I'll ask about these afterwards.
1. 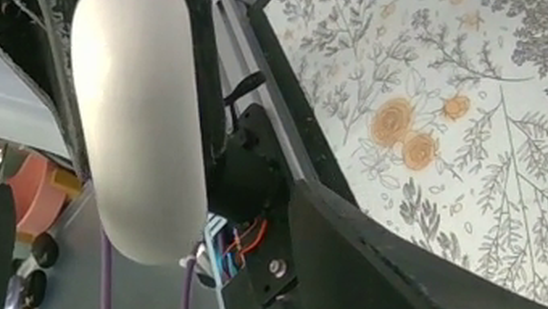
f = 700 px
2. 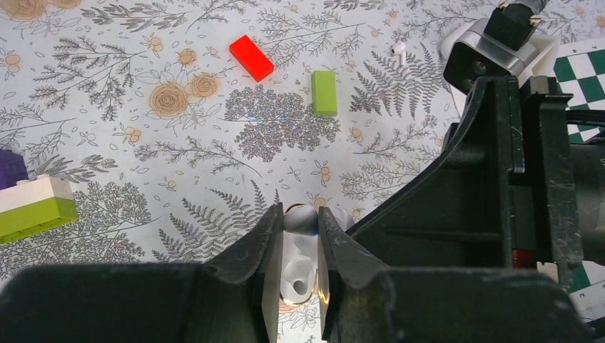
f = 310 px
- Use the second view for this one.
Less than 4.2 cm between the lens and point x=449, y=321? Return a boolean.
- True
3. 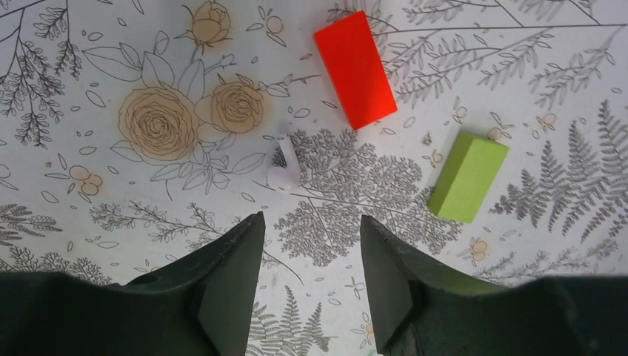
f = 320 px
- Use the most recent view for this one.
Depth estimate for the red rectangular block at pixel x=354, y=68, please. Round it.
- 15 cm.
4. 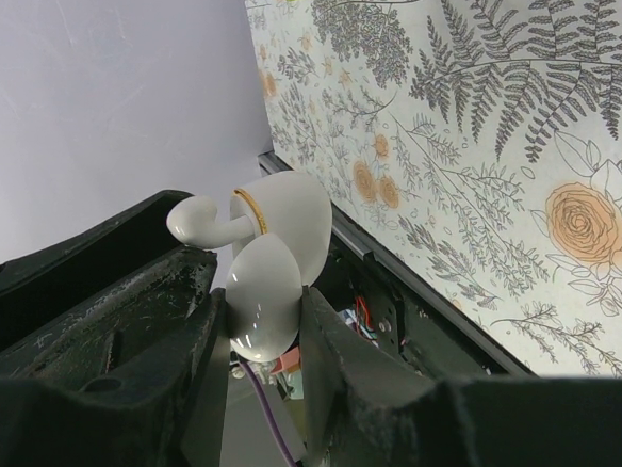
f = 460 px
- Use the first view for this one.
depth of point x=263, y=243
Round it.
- 59 cm.
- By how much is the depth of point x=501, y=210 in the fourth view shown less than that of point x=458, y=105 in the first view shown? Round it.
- 23 cm.
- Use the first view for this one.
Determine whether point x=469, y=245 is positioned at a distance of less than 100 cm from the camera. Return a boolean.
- True
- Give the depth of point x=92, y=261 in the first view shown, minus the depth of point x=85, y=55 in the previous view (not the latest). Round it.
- 70 cm.
